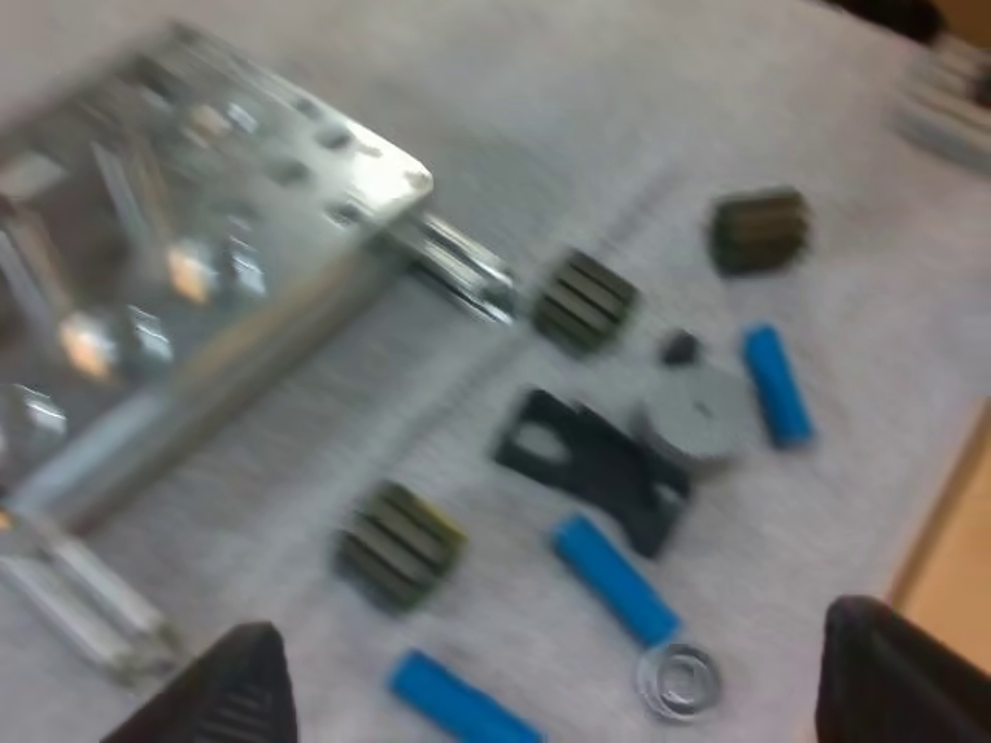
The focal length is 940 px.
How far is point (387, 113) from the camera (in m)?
0.525
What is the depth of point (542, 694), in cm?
36.3
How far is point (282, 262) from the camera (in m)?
0.398
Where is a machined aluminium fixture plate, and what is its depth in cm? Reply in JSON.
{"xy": [202, 217], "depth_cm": 40.7}
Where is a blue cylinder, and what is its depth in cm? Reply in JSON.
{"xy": [582, 545], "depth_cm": 38.3}
